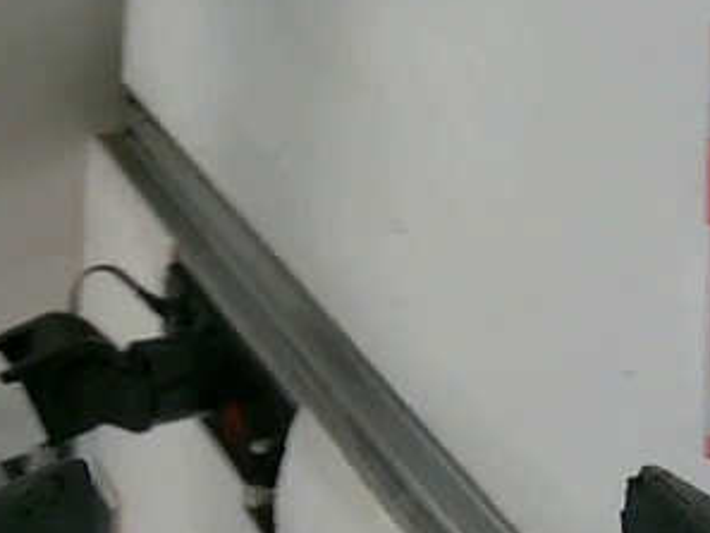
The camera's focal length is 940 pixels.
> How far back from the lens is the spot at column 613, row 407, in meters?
approx. 0.372 m
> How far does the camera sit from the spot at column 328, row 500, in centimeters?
approx. 57.5 cm
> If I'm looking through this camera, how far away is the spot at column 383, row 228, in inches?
approx. 19.6 in
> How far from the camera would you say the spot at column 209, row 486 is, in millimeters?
approx. 756 mm
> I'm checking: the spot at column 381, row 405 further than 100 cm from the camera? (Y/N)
N
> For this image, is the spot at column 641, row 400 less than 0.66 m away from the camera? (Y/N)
Y
